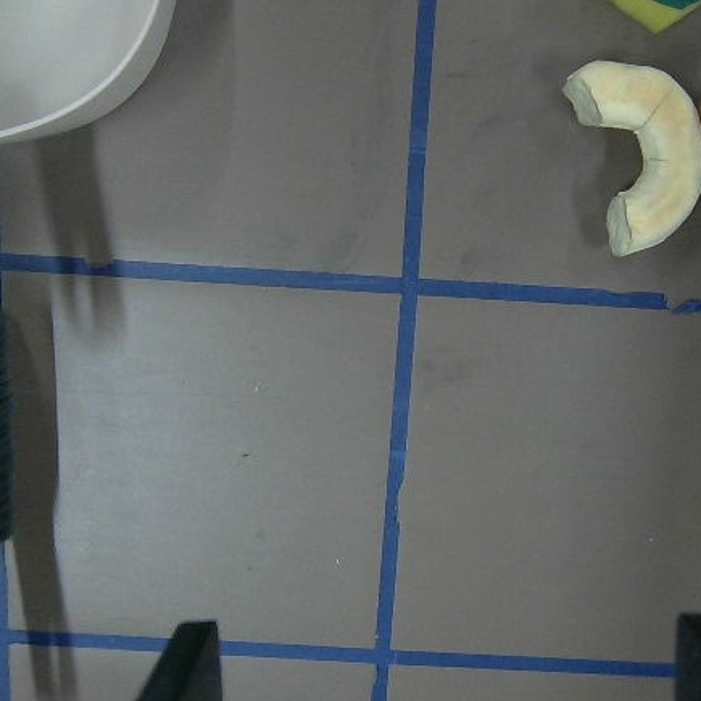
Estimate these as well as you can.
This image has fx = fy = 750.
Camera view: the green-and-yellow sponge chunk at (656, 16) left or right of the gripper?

Right

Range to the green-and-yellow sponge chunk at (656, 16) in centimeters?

About 40.7 centimetres

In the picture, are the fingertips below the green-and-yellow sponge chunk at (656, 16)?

Yes

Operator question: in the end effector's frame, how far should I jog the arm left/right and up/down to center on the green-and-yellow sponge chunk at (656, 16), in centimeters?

Right by 13.1 centimetres, up by 22.2 centimetres

